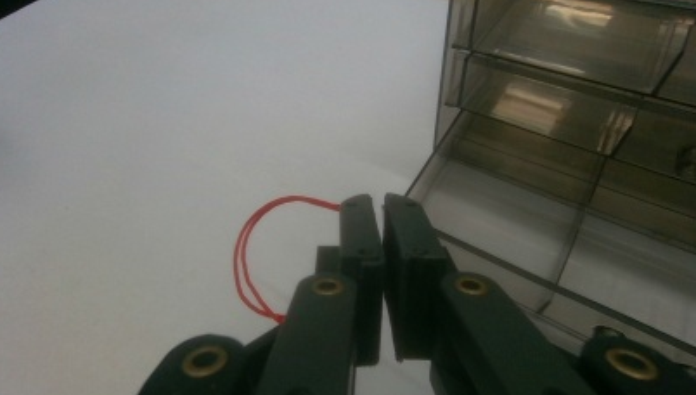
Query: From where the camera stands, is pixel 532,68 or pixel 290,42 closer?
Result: pixel 532,68
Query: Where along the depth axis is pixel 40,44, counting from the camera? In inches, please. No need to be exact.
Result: ~14in
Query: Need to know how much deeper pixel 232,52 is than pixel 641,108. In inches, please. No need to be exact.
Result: ~7in
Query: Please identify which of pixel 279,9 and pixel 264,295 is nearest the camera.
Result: pixel 264,295
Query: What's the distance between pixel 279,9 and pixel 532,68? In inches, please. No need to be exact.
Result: ~10in
